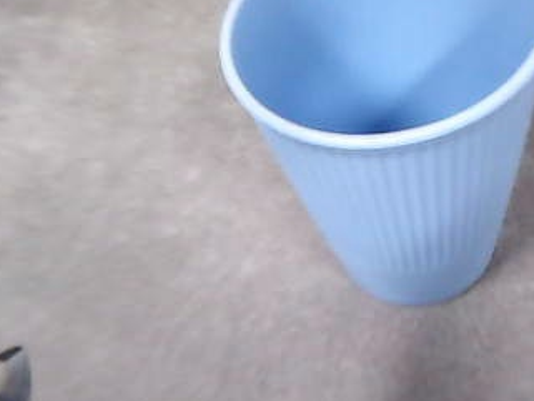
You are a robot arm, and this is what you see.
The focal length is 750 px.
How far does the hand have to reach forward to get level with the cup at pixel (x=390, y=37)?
4.8 inches
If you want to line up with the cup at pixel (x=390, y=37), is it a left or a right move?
right
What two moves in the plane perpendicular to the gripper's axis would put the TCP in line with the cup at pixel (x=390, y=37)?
right 1.2 inches, then up 1.7 inches
